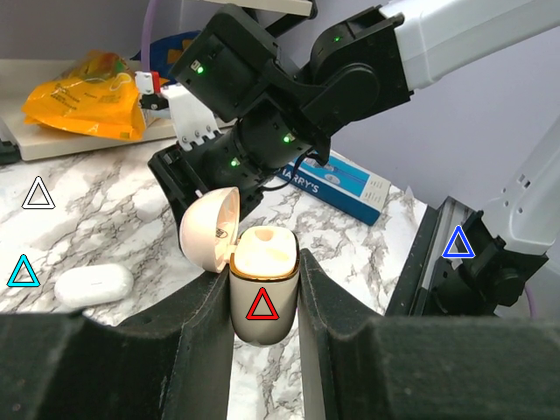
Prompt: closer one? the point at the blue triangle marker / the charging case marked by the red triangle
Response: the charging case marked by the red triangle

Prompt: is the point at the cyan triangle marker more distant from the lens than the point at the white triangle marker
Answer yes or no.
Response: no

